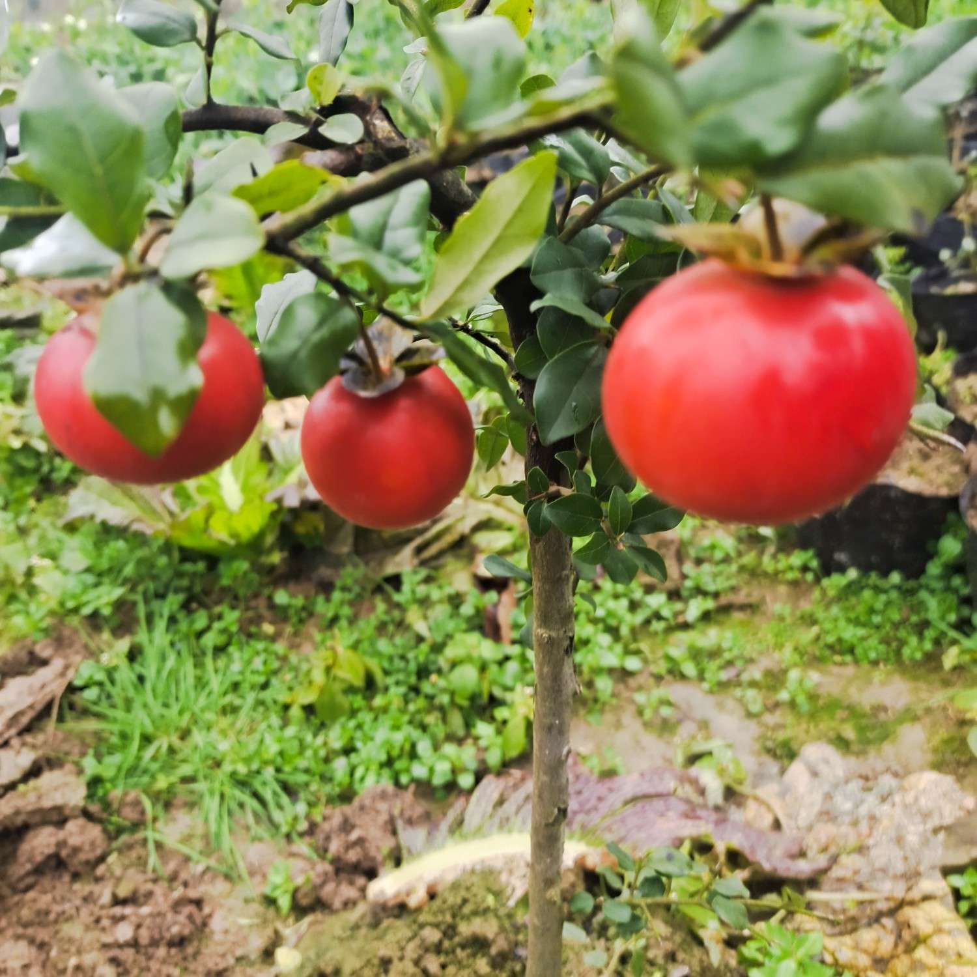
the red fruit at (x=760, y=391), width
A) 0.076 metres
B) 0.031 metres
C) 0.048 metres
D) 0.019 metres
C)
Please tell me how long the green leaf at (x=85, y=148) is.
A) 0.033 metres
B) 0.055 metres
A)
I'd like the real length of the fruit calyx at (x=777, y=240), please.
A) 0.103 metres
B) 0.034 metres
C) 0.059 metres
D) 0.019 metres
B)
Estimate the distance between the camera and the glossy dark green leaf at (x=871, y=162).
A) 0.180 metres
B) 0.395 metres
A)
